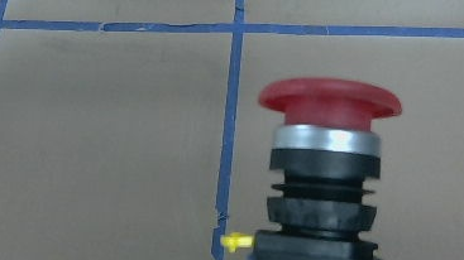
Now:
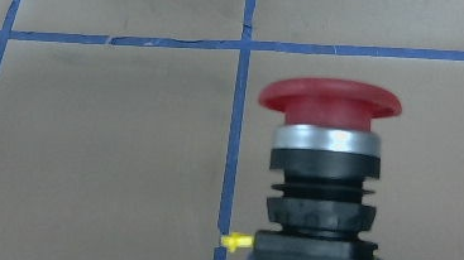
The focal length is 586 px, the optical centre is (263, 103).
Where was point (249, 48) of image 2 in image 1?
[242, 31]
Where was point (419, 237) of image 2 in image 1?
[414, 212]
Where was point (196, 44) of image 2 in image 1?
[189, 28]
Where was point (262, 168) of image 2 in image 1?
[258, 149]
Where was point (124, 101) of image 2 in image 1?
[118, 87]
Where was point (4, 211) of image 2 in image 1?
[2, 199]
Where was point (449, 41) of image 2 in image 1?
[440, 18]
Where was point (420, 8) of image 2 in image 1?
out of view
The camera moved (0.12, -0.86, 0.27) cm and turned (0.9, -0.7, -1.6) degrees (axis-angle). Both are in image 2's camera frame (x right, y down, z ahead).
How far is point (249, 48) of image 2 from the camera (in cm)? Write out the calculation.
Same point in image 1: (242, 31)
Lens distortion: small
Without the rotation = (242, 31) rotated by (-0.9, 0.7, 1.6) degrees = (251, 40)
Parallax in y = 40 - 48 = -8 px, too small to triangulate
Depth by eye ~ 55.5 cm
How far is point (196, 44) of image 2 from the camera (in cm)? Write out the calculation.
Same point in image 1: (189, 28)
Lens distortion: small
Without the rotation = (189, 28) rotated by (-0.9, 0.7, 1.6) degrees = (198, 36)
Parallax in y = 36 - 44 = -8 px, too small to triangulate
Depth by eye ~ 56.1 cm
